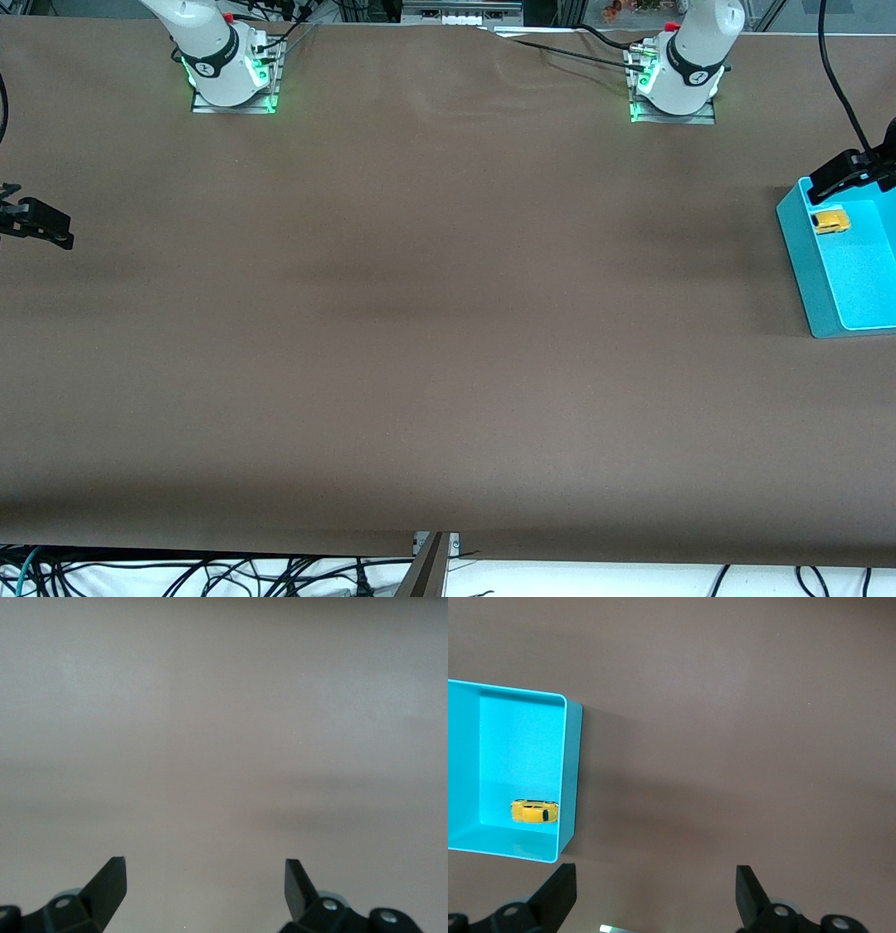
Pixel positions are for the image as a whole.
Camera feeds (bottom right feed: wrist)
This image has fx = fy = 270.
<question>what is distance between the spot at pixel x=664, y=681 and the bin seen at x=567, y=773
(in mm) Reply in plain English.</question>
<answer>The estimated distance from the bin seen at x=567, y=773 to the spot at pixel x=664, y=681 is 262mm.</answer>
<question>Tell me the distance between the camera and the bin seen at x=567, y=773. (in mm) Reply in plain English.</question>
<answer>Relative to the camera, the bin seen at x=567, y=773 sits at a depth of 520mm.</answer>
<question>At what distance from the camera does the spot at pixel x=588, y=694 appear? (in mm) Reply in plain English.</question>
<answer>The distance between the lens and the spot at pixel x=588, y=694 is 557mm.</answer>
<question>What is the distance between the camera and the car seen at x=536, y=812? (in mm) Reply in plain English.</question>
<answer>From the lens, the car seen at x=536, y=812 is about 562mm away.</answer>
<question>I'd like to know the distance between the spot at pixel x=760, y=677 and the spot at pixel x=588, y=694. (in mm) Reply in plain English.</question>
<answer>From the spot at pixel x=760, y=677 to the spot at pixel x=588, y=694 it is 350mm.</answer>
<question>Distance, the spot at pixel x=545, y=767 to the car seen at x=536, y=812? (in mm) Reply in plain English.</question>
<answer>The 3D distance between the spot at pixel x=545, y=767 and the car seen at x=536, y=812 comes to 98mm.</answer>
